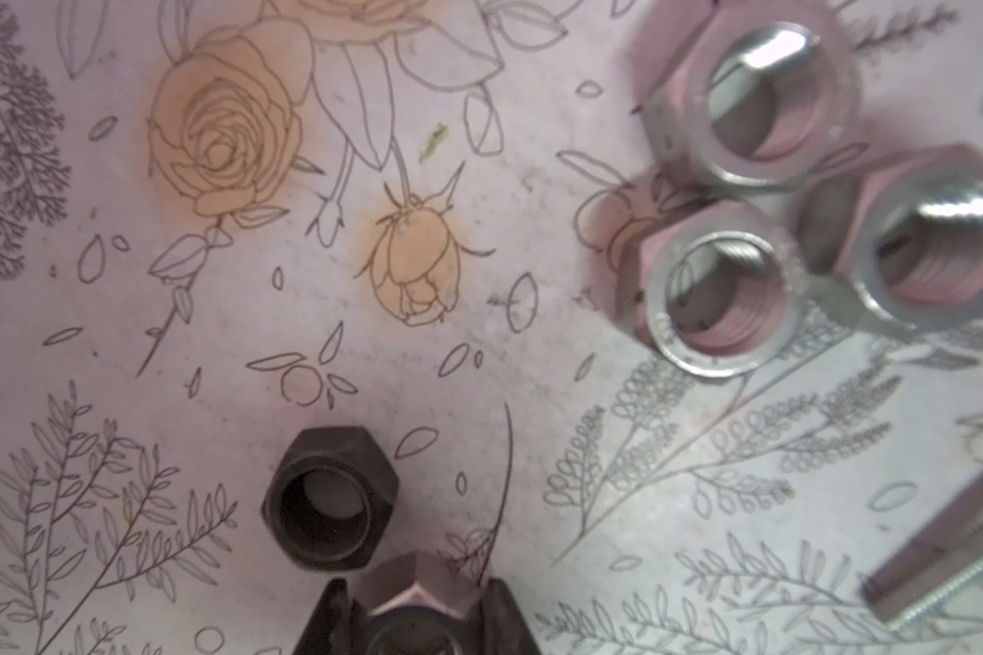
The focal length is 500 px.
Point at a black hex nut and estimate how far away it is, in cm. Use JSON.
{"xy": [327, 510], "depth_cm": 9.0}
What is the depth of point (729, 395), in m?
0.084
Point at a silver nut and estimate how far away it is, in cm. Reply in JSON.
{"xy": [417, 606], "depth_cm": 7.9}
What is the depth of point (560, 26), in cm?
7.7
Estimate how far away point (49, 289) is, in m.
0.089
